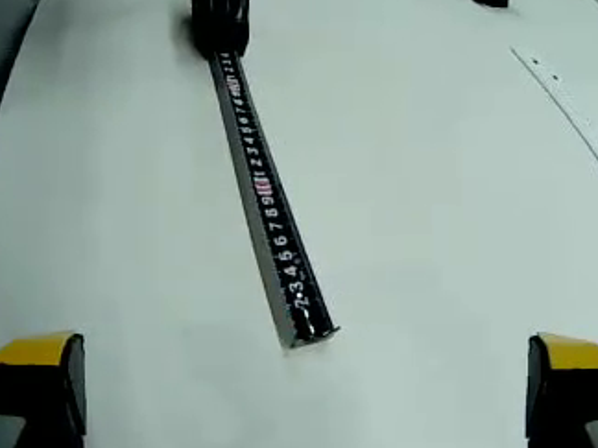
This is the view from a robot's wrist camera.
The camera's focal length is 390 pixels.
Q1. Depth-wise, how much farther is point (436,118) than point (309,412)?
A1. ~12.4 centimeters

Q2. Estimate depth: point (294,262).
A2. ~22.9 centimeters

Q3. Let me know the depth of point (124,144).
A3. ~26.3 centimeters

